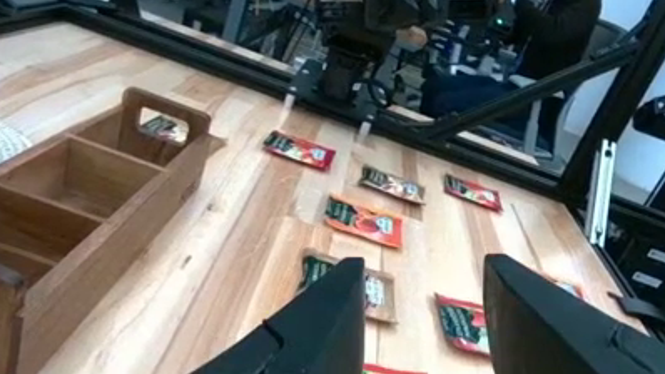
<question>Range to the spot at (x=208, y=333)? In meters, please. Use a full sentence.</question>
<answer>The spot at (x=208, y=333) is at a depth of 0.325 meters.</answer>
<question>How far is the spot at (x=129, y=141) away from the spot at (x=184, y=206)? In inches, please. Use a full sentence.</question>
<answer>From the spot at (x=129, y=141) to the spot at (x=184, y=206) it is 2.8 inches.</answer>
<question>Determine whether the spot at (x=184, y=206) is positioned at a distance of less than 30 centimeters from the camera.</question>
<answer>Nope.</answer>
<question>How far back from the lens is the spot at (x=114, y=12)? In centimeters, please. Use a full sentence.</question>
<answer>The camera sees the spot at (x=114, y=12) at a depth of 77.5 centimeters.</answer>
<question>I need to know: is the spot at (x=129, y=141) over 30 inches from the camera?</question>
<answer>Nope.</answer>
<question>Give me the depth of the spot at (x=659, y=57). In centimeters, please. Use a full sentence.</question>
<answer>The range from the camera to the spot at (x=659, y=57) is 69.1 centimeters.</answer>
